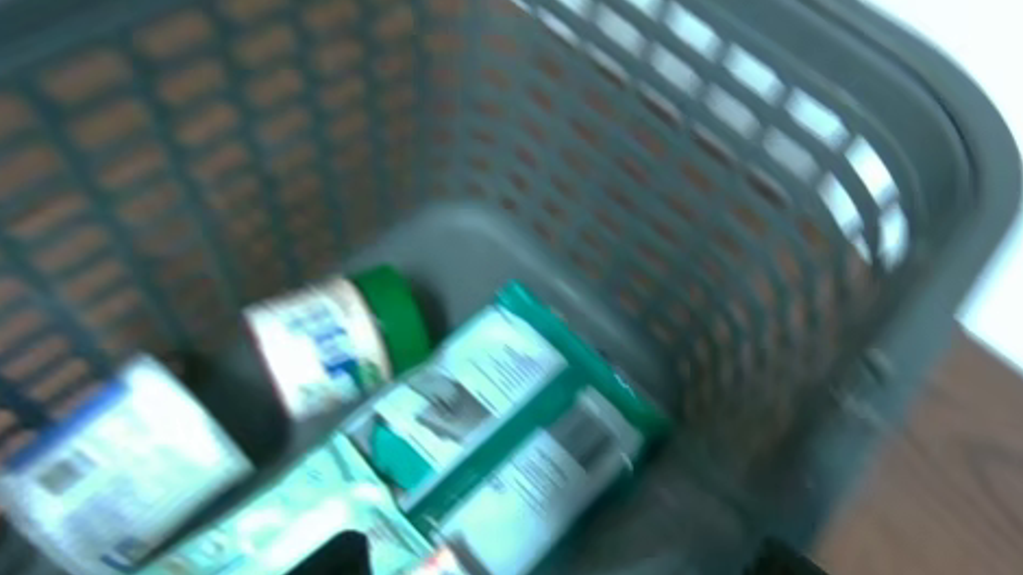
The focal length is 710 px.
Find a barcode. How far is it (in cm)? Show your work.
Position in the image: (582, 432)
Edge pixels: (566, 416), (606, 456)
Apparent size = sqrt((606 - 566)^2 + (456 - 416)^2) = 57 px
Real size ≈ 3.4 cm
Distance = focal length * real size / apparent size = 710 * 3.4 / 57 = 42.4 cm
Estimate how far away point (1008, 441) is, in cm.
54.1
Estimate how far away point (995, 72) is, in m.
0.460
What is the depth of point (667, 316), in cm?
45.3
